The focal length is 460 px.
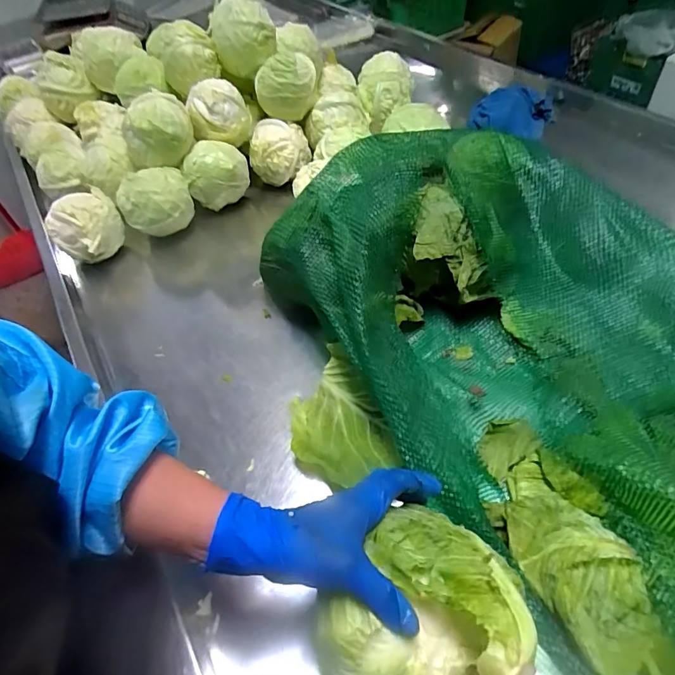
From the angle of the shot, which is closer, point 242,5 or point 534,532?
point 534,532

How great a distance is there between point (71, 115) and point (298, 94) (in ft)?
2.299

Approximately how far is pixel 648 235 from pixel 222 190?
2.361ft

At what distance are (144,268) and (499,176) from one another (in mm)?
669

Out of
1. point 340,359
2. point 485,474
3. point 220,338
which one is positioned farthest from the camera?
point 220,338

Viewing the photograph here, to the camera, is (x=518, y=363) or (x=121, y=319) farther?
(x=121, y=319)

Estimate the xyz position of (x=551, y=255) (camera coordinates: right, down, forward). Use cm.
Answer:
(30.6, -11.7, 65.2)

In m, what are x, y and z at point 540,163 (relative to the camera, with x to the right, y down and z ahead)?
(0.310, -0.266, 0.696)

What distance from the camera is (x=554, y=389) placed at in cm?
54.8

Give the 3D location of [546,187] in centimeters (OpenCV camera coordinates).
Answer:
(31.2, -22.3, 68.0)

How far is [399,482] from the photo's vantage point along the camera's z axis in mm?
366

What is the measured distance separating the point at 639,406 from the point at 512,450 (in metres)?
0.151

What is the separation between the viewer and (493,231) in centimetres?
62.2

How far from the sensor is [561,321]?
0.607 meters

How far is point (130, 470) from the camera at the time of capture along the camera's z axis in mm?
324

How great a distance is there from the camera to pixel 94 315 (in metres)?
0.814

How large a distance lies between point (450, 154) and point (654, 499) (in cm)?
55.9

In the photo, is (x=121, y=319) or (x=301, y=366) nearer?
(x=301, y=366)

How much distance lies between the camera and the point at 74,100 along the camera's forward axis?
1222 mm

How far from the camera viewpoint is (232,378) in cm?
62.8

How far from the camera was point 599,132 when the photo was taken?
104.1 cm

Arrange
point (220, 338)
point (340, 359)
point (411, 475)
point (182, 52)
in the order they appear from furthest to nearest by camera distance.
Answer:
point (182, 52) > point (220, 338) > point (340, 359) > point (411, 475)

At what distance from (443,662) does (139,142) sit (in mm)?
950
